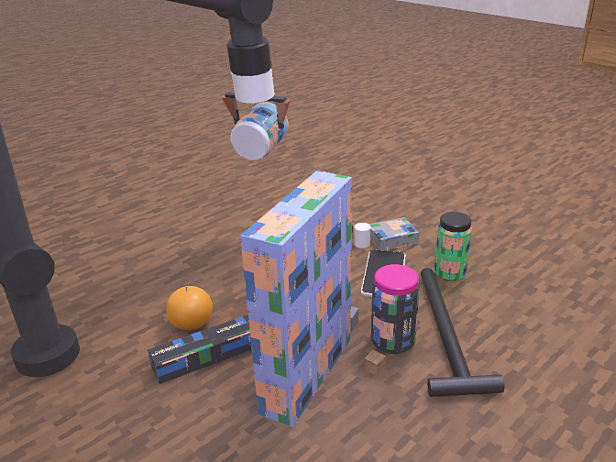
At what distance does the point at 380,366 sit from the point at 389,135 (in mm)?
1035

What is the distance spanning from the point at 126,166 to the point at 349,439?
1101mm

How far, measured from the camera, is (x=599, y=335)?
970 mm

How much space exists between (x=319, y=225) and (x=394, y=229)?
50.5cm

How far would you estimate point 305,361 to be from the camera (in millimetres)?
821

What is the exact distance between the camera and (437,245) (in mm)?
1107

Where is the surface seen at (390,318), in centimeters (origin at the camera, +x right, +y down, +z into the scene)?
(12.9, 13.6, 90.9)

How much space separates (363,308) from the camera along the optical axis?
3.472 feet

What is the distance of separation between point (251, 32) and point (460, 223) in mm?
500

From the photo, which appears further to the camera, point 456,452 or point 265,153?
point 265,153

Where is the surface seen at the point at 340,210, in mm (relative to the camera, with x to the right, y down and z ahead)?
(46, -29, 822)

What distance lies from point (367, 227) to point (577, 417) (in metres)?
0.552

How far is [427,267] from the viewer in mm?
1166

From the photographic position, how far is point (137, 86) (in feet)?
7.557

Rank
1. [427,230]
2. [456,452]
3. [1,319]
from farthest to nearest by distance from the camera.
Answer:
[427,230] → [1,319] → [456,452]

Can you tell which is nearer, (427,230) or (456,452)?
(456,452)

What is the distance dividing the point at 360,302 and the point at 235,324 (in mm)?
240

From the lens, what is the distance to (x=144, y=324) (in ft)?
3.416

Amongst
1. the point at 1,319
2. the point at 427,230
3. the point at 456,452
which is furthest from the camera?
the point at 427,230

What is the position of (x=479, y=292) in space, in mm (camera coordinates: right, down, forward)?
(322, 116, 1086)

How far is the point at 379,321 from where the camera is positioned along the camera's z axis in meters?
0.926

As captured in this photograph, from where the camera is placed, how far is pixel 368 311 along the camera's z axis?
3.447 feet
